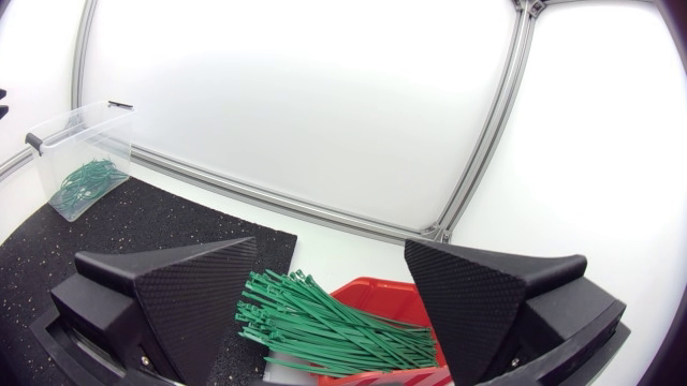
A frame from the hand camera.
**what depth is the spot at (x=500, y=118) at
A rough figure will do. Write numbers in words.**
Forty-seven centimetres.

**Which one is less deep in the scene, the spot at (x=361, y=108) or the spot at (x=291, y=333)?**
The spot at (x=291, y=333).

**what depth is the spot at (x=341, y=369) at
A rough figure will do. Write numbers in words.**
Twenty-three centimetres.

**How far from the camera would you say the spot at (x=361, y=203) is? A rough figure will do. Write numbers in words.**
Sixty-two centimetres.

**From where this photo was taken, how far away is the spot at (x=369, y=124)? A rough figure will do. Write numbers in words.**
Fifty-four centimetres.

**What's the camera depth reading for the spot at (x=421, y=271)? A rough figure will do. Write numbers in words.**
Nine centimetres.

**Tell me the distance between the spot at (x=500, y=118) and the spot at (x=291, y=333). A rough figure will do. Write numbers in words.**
Sixty centimetres.

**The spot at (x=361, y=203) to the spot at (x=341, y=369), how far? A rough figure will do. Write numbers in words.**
Forty-three centimetres.

